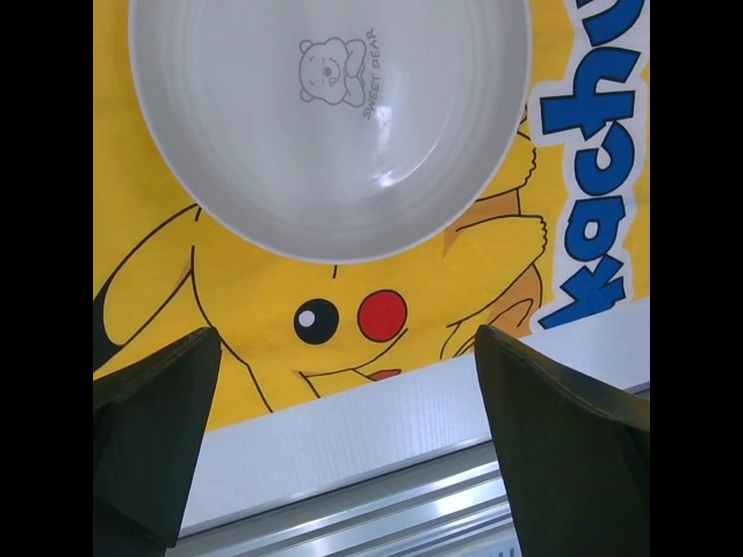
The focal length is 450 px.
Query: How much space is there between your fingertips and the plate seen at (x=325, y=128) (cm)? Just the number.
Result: 14.2
